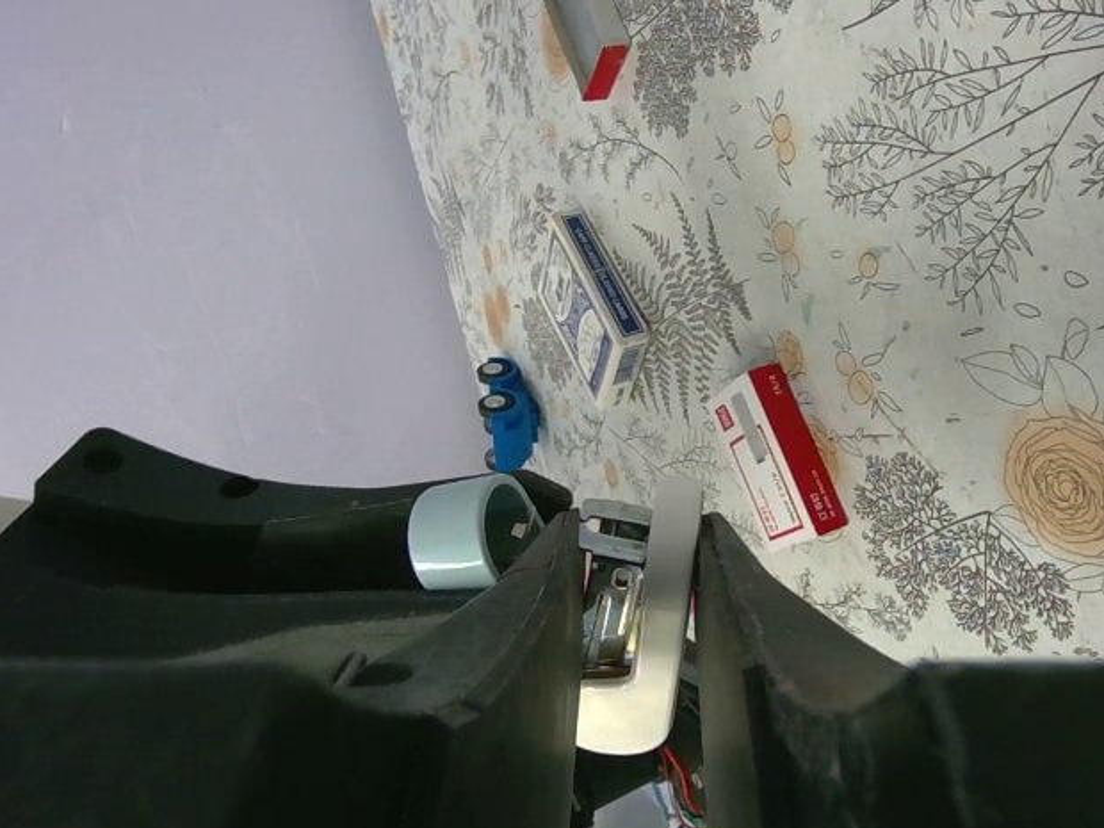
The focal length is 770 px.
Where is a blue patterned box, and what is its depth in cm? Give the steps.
Position in the image: (583, 292)
Edge pixels: (552, 230), (630, 384)
Apparent size = √((630 − 552)² + (384 − 230)²) = 173 px
True size ≈ 9.3 cm
Depth = focal length × true size ÷ apparent size = 770 × 9.3 ÷ 173 = 41.4 cm
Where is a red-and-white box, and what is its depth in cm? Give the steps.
Position in the image: (755, 410)
Edge pixels: (739, 377), (810, 539)
Apparent size = √((810 − 739)² + (539 − 377)²) = 177 px
True size ≈ 6.7 cm
Depth = focal length × true size ÷ apparent size = 770 × 6.7 ÷ 177 = 29.1 cm
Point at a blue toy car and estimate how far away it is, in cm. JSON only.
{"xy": [508, 408], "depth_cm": 56.1}
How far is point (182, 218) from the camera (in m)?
0.69
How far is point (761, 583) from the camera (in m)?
0.10
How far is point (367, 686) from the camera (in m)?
0.07
